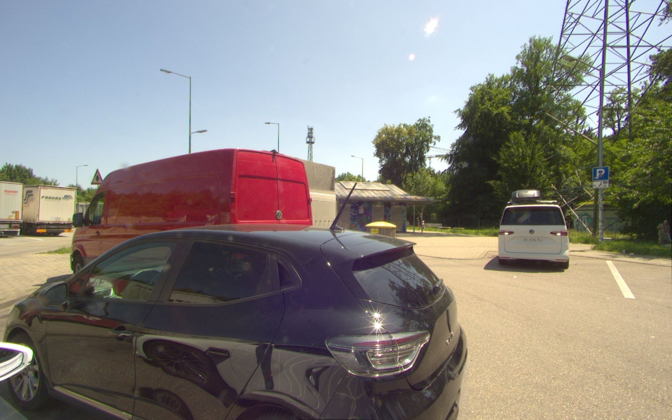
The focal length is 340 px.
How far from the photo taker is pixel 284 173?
5.69 metres

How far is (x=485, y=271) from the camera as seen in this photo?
983cm

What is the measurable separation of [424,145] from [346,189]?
125 ft

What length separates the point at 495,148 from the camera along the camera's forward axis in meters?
51.3

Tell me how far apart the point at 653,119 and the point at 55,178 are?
102m

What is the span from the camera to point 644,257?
42.5 feet

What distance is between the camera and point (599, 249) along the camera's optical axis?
15307 mm

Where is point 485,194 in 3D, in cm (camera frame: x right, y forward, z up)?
(2202, 5082, 312)

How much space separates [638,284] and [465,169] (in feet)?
151

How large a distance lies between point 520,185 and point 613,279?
25.0 meters

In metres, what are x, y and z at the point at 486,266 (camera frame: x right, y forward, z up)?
(4.75, 10.86, -1.51)

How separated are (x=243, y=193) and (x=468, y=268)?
7880 mm

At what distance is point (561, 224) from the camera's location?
9.68 meters

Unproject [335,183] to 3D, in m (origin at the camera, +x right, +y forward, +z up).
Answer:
(-0.03, 9.67, 0.89)

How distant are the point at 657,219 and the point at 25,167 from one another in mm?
94986

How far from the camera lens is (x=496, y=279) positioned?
852 cm

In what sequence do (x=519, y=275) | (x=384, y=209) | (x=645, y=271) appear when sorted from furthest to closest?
1. (x=384, y=209)
2. (x=645, y=271)
3. (x=519, y=275)

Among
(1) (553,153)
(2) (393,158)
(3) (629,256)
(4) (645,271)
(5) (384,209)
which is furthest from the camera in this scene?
(2) (393,158)

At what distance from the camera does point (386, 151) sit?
62126mm

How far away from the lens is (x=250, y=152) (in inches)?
204

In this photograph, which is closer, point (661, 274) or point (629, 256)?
point (661, 274)

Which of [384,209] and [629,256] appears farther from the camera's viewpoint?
[384,209]

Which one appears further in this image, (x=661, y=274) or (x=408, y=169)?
(x=408, y=169)
